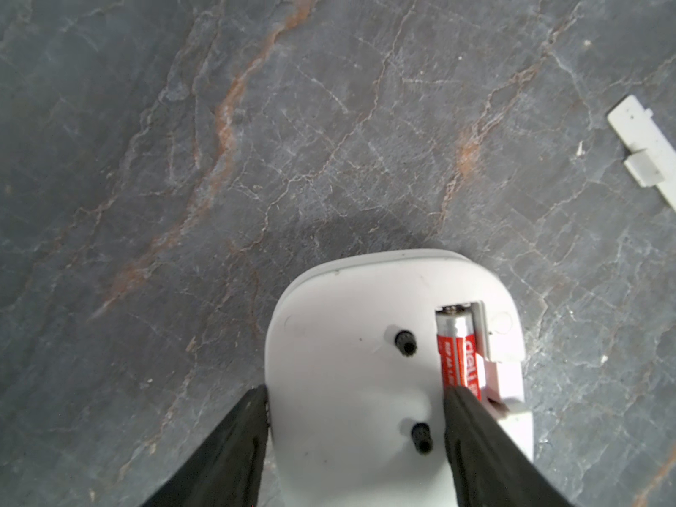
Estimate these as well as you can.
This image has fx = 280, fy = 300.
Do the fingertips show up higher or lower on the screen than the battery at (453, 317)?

In the picture, the fingertips appear lower than the battery at (453, 317).

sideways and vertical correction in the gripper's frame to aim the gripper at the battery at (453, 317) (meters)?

Move the gripper 0.033 meters to the right and 0.027 meters up.

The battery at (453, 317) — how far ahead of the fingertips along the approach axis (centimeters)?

1.1 centimeters forward.

